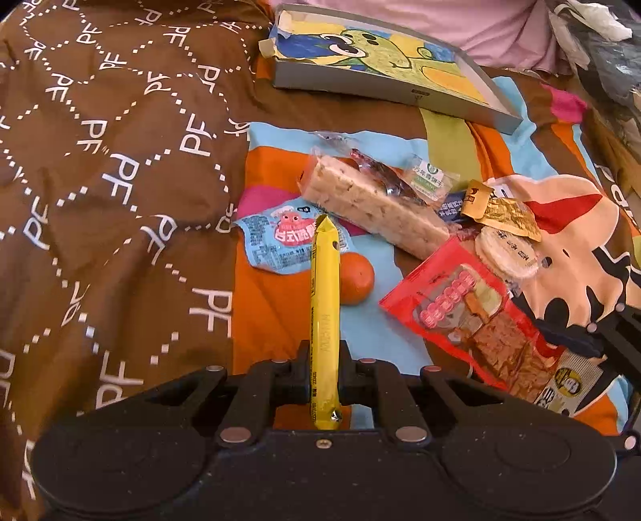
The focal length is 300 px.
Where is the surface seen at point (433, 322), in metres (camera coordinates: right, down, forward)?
(0.072, 0.030, 0.187)

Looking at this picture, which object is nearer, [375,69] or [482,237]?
[482,237]

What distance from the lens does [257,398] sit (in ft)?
0.247

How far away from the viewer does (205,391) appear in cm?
7.7

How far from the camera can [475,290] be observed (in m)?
0.188

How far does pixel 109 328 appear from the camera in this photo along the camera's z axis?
0.126 m

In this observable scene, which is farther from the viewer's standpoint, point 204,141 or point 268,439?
point 204,141

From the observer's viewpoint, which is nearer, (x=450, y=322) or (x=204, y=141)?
(x=450, y=322)

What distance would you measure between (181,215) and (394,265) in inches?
6.71

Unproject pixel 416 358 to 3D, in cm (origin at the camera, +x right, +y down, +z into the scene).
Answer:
(6.0, 5.3, 18.5)

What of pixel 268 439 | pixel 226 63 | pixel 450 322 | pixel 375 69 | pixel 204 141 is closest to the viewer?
pixel 268 439

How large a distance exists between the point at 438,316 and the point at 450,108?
280 millimetres

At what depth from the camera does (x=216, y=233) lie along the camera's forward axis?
21.2 cm

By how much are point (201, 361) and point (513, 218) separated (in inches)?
12.70

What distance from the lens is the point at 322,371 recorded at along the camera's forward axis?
0.102 m

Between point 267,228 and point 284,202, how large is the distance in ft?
0.130

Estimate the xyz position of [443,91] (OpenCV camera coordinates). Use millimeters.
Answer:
(142, -219, 286)

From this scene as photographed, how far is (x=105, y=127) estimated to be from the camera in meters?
0.172

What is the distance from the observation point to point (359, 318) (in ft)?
0.663

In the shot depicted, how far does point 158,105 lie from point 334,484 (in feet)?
0.848

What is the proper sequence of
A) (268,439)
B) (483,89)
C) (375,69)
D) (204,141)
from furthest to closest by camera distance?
(483,89) → (375,69) → (204,141) → (268,439)

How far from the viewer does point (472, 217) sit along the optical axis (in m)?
0.273

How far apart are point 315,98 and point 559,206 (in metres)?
0.337
